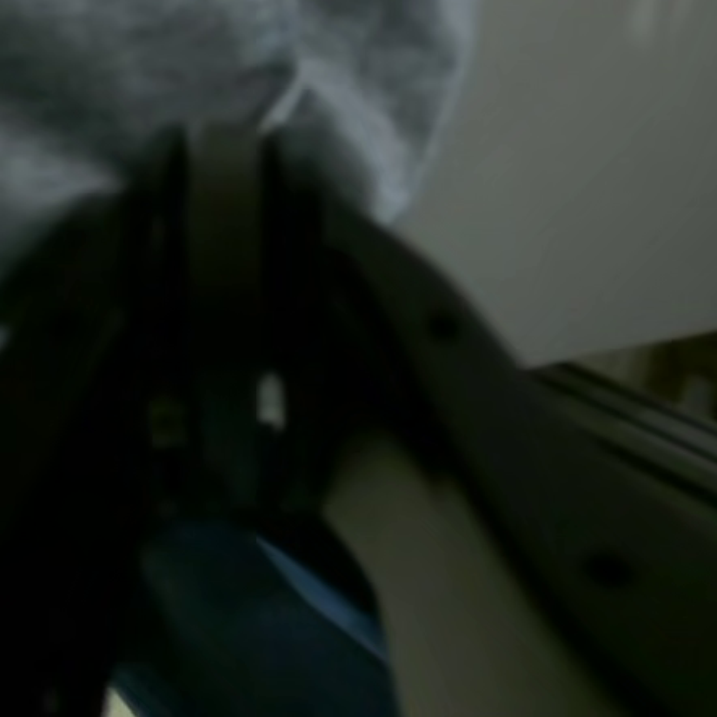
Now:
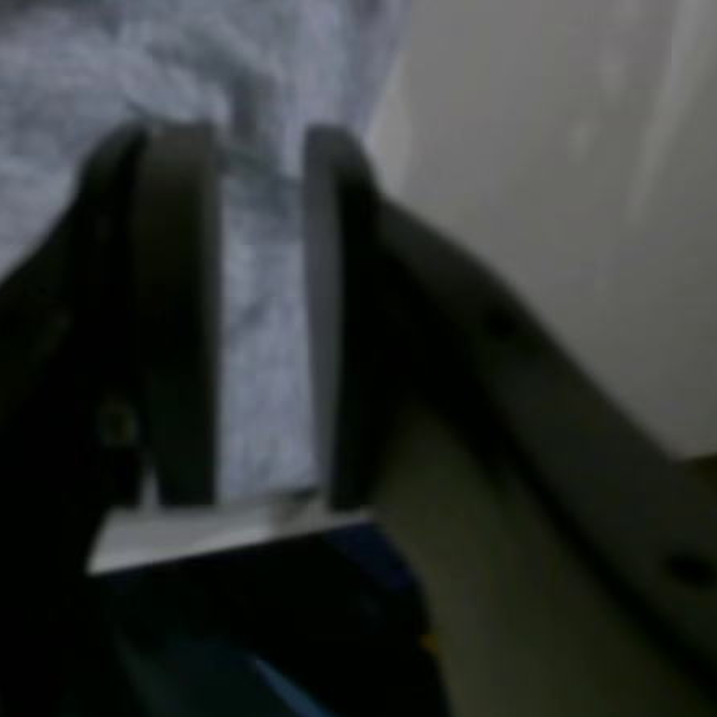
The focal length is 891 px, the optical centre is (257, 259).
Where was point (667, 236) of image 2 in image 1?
[691, 98]
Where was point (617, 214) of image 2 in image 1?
[640, 74]
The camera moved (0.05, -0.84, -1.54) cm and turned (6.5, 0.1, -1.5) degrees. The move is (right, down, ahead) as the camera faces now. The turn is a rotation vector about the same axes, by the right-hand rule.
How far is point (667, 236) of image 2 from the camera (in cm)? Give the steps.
Same point in image 1: (691, 98)
Lens distortion: small
Corrected for the turn = (691, 98) rotated by (-6.5, -0.1, 1.5) degrees = (686, 212)
Parallax in y = 212 - 236 = -24 px
Pixels from centre = 212 - 259 = -47 px
Depth = (focal length * move down - pixels from centre * move ahead) / parallax = (891 * (-0.84) - (-47) * (-1.54)) / (-24) = (-748.44 - 72.38) / (-24) = -820.82 / (-24) = 34.2 cm
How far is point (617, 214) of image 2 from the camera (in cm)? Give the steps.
Same point in image 1: (640, 74)
Lens distortion: small
Corrected for the turn = (640, 74) rotated by (-6.5, -0.1, 1.5) degrees = (635, 187)
Parallax in y = 187 - 214 = -27 px
Pixels from centre = 187 - 259 = -72 px
Depth = (focal length * move down - pixels from centre * move ahead) / parallax = (891 * (-0.84) - (-72) * (-1.54)) / (-27) = (-748.44 - 110.88) / (-27) = -859.32 / (-27) = 31.8 cm
